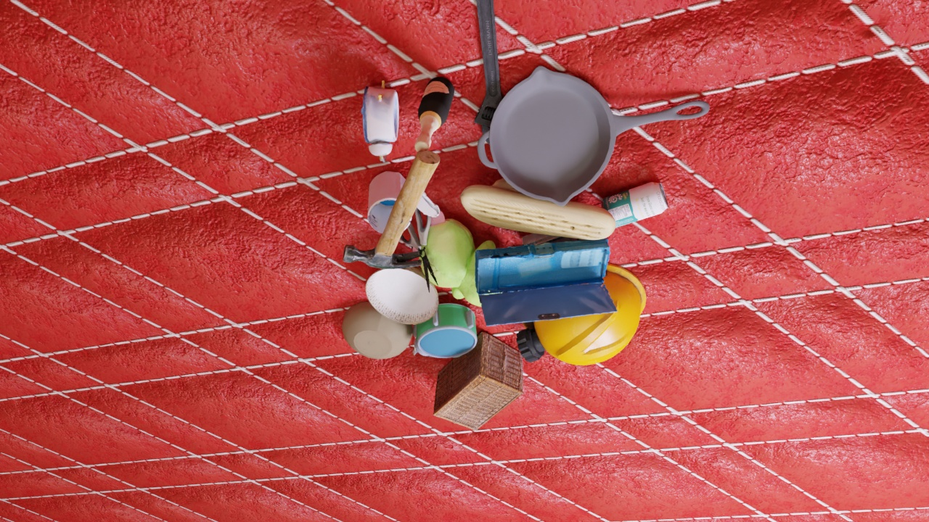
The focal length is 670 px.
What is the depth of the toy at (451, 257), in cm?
121.7
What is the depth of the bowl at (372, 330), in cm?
140.7
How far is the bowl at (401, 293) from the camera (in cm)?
129.2
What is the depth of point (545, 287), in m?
1.072
